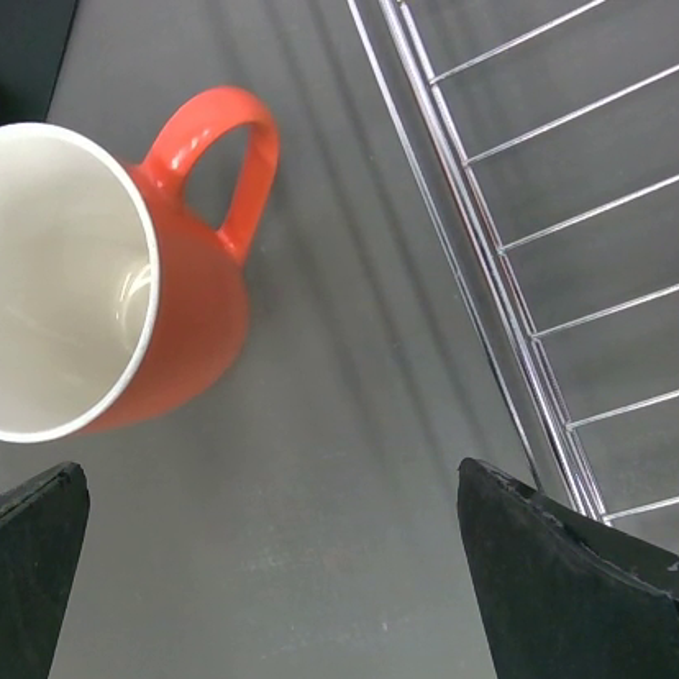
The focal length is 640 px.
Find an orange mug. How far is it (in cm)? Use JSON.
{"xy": [69, 302], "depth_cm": 23.9}
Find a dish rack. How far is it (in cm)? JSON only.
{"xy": [594, 143], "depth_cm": 21.4}
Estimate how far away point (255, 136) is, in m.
0.187
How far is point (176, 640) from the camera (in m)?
0.270
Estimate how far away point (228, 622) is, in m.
0.262
